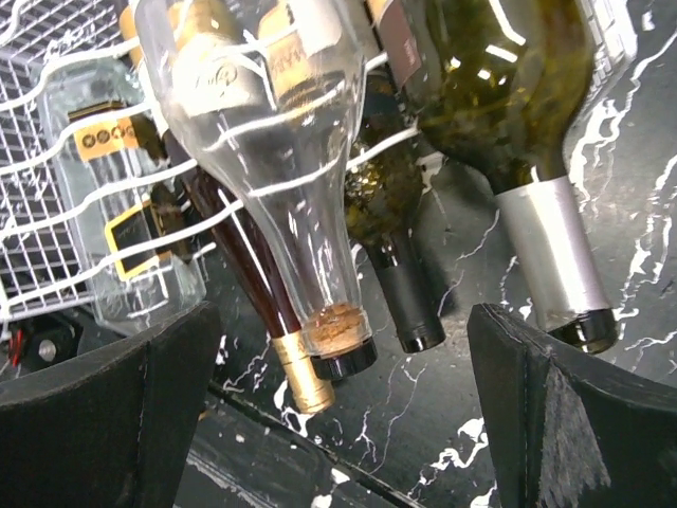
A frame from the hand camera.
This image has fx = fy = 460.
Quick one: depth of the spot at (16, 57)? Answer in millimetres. 359
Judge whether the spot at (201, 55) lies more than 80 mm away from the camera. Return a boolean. true
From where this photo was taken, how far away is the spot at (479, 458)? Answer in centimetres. 33.5
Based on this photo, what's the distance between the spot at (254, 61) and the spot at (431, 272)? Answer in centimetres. 20.6
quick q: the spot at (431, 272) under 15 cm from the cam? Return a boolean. false
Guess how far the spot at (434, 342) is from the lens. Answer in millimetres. 287
